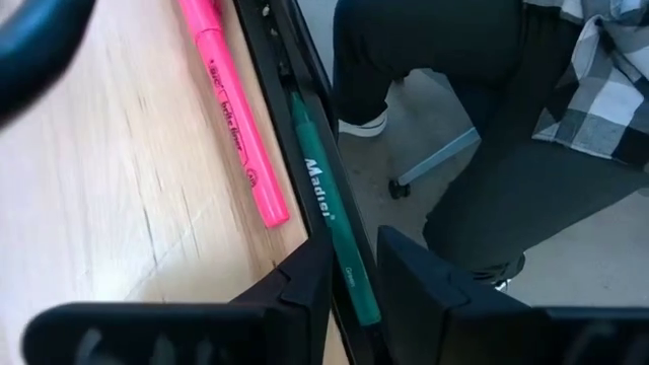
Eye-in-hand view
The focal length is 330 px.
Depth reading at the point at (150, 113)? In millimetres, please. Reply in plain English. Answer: The point at (150, 113) has a depth from the camera of 121 millimetres.
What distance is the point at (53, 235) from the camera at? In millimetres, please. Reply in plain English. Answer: Measured from the camera, the point at (53, 235) is 109 millimetres away.
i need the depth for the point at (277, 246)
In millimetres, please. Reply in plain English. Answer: The z-distance from the camera to the point at (277, 246) is 117 millimetres.
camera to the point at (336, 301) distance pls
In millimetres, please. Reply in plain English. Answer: The picture puts the point at (336, 301) at a depth of 112 millimetres.
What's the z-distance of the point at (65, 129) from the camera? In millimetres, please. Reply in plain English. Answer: The depth of the point at (65, 129) is 116 millimetres.
